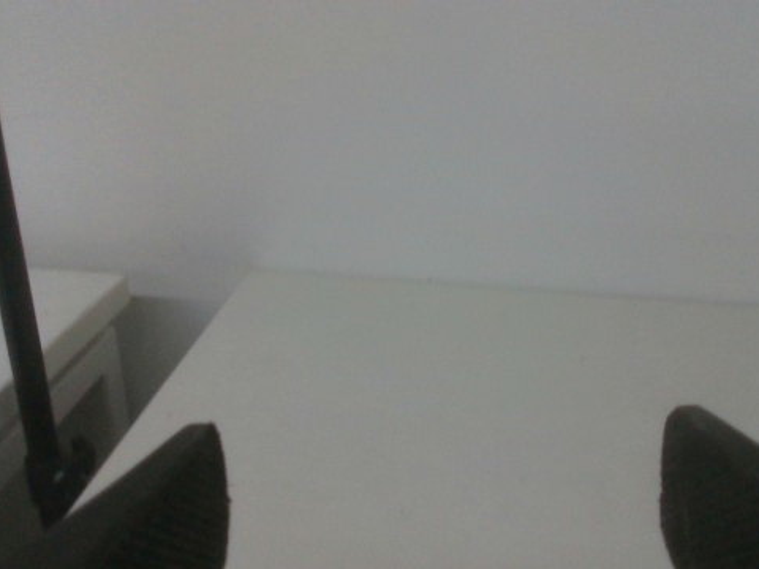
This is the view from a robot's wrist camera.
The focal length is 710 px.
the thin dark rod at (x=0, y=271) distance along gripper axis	28.0 centimeters
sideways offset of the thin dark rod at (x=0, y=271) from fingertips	left 24.2 centimeters
